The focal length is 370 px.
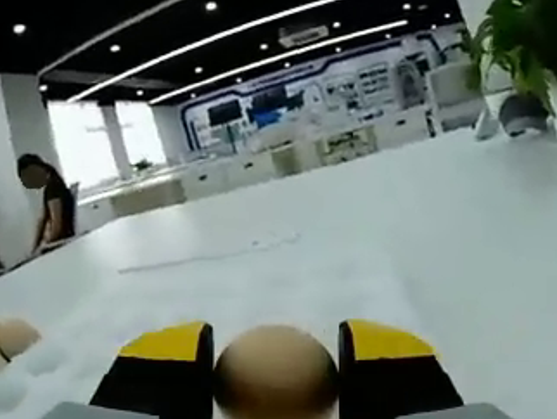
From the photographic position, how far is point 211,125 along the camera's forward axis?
581.3 centimetres

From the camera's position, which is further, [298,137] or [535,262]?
[298,137]

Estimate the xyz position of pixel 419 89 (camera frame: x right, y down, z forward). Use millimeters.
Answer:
(1347, -1104, 3143)

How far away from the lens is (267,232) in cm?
55.9

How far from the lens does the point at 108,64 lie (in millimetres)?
5081

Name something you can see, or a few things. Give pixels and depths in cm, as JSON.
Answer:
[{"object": "brown egg", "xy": [274, 381], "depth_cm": 9.2}]

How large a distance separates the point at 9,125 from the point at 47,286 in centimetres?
422.9

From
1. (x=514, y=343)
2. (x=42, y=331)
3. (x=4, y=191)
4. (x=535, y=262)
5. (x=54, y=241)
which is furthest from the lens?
(x=4, y=191)

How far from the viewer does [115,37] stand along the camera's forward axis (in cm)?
423.7

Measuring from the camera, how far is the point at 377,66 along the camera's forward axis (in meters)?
5.602

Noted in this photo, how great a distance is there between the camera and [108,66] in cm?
512.7

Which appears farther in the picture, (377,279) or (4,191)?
(4,191)

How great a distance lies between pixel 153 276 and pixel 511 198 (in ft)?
1.554

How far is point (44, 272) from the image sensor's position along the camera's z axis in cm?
66.4

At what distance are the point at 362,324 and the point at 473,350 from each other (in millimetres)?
121

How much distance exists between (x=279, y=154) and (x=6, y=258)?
3974 mm

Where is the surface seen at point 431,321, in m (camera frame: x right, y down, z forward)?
(0.101, 0.078, 0.222)

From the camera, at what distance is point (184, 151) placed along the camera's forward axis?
19.826 feet
